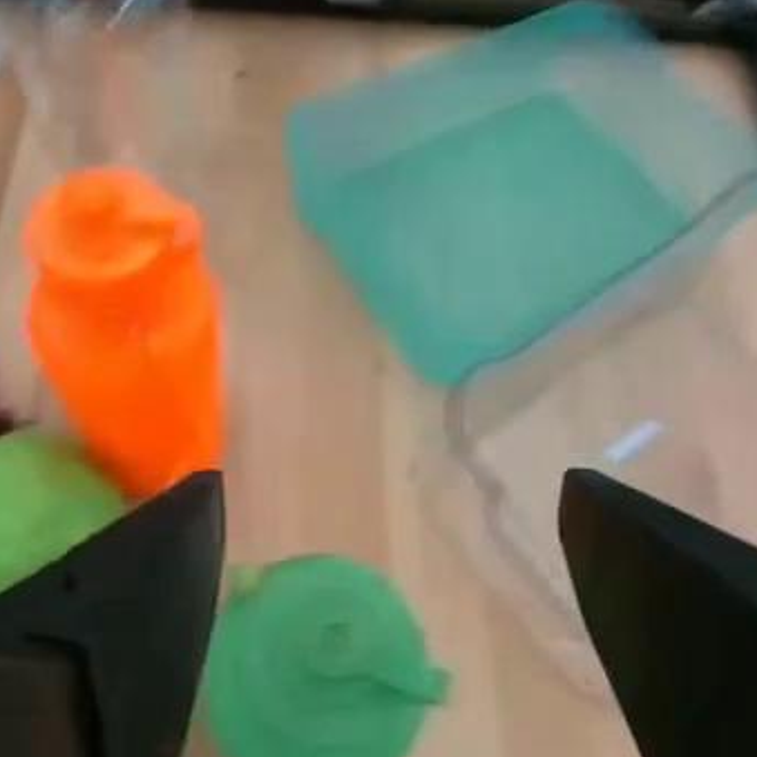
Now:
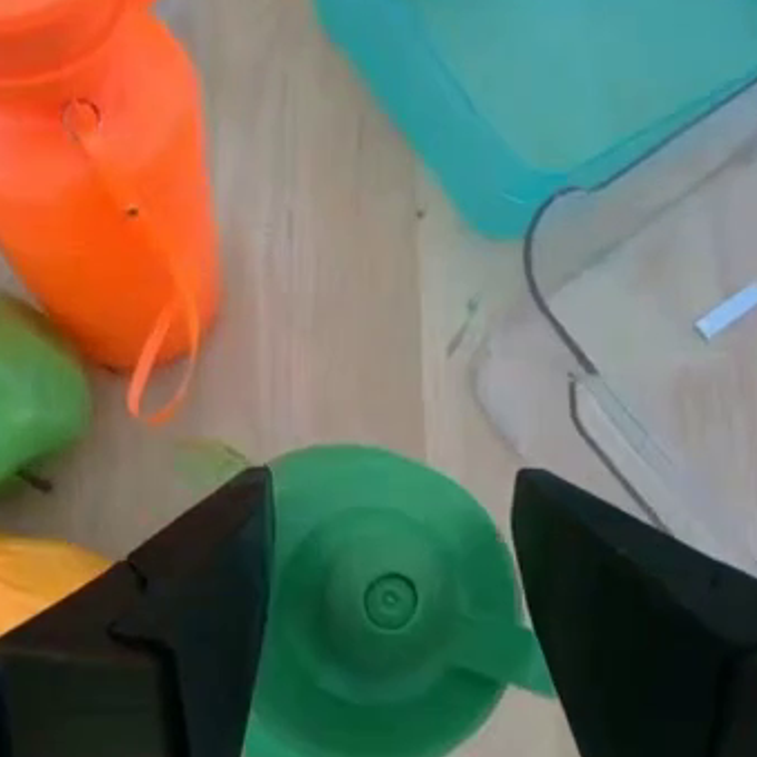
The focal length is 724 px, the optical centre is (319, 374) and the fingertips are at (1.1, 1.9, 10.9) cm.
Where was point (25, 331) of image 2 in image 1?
[82, 470]
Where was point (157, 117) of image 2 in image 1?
[191, 324]
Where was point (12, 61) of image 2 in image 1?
[103, 299]
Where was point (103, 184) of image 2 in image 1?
[152, 370]
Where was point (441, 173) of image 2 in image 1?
[397, 339]
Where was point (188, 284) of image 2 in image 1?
[207, 434]
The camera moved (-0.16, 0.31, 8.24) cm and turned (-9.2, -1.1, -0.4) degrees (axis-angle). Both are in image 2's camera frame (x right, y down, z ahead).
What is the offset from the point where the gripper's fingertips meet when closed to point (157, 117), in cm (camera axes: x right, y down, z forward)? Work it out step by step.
Match in image 1: (191, 324)
Lens distortion: small
With the camera's turn undone = (191, 324) rotated by (9.2, 1.1, 0.4) degrees = (203, 204)
Disparity in y = 204 - 117 = 87 px
Pixels from centre = 204 - 374 = -170 px
Depth = (focal length * move down - pixels from centre * move ahead) / disparity = (724 * 0.31 - (-170) * 8.24) / 87 = (224.44 - (-1400.8)) / 87 = 1625.24 / 87 = 18.7 cm
Right of the camera = (x - centre x) * depth / focal length = (157 - 319) * 18.7 / 724 = -4.2 cm
Down from the camera = (y - centre y) * depth / focal length = (117 - 374) * 18.7 / 724 = -6.6 cm
Offset = (right, down, depth) - fingertips = (-4.2, -6.6, 18.7) - (1.1, 1.9, 10.9) = (-5.3, -8.5, 7.8) cm
Would the fingertips close on that exact spot? no
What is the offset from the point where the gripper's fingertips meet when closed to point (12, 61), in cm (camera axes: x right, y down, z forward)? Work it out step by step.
Match in image 1: (103, 299)
Lens distortion: small
With the camera's turn undone = (103, 299) rotated by (9.2, 1.1, 0.4) degrees = (113, 178)
Disparity in y = 178 - 61 = 117 px
Pixels from centre = 178 - 374 = -196 px
Depth = (focal length * move down - pixels from centre * move ahead) / disparity = (724 * 0.31 - (-196) * 8.24) / 117 = (224.44 - (-1615.04)) / 117 = 1839.48 / 117 = 15.7 cm
Right of the camera = (x - centre x) * depth / focal length = (12 - 319) * 15.7 / 724 = -6.7 cm
Down from the camera = (y - centre y) * depth / focal length = (61 - 374) * 15.7 / 724 = -6.8 cm
Offset = (right, down, depth) - fingertips = (-6.7, -6.8, 15.7) - (1.1, 1.9, 10.9) = (-7.8, -8.7, 4.8) cm
Would the fingertips close on that exact spot? no
